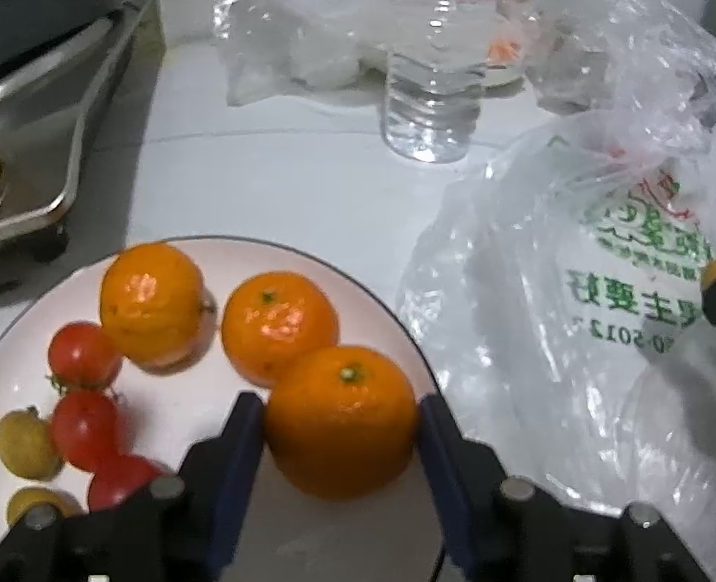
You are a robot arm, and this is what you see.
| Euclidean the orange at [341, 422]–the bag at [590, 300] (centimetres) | 16 |
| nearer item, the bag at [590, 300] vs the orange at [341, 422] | orange |
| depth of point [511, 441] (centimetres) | 14 |
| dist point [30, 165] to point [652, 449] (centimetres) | 29 |
